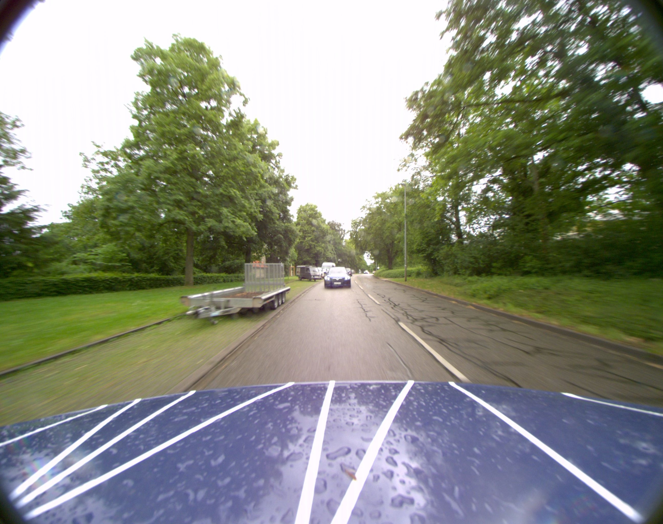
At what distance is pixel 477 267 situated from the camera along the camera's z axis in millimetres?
13380

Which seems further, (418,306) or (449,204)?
(449,204)

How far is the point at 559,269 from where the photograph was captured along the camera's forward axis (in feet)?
33.7

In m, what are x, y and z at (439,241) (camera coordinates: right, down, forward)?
(8.71, -1.85, 18.98)

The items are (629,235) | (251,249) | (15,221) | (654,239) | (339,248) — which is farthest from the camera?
(339,248)

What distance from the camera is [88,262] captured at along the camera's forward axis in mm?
16890

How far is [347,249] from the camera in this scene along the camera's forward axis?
256 feet

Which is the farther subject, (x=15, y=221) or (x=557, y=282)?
(x=15, y=221)

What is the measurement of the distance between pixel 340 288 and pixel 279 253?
896cm

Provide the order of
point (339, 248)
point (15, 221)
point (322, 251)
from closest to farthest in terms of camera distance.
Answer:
point (15, 221) → point (322, 251) → point (339, 248)

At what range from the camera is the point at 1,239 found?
461 inches

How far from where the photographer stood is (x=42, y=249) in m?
12.9

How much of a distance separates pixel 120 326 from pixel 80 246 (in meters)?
24.9

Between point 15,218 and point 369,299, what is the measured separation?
17.4 metres

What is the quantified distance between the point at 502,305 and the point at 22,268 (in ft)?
80.3

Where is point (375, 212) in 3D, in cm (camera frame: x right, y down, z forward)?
(679, -830, 3716)

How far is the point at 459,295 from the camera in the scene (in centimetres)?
1072

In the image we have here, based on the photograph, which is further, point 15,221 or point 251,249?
point 251,249

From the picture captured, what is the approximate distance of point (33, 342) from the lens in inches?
175

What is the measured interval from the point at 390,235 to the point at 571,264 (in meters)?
23.4

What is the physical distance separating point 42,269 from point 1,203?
5441 mm

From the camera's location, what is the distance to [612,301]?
6022mm

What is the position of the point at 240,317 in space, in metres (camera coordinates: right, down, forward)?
(-2.83, 1.62, 7.18)
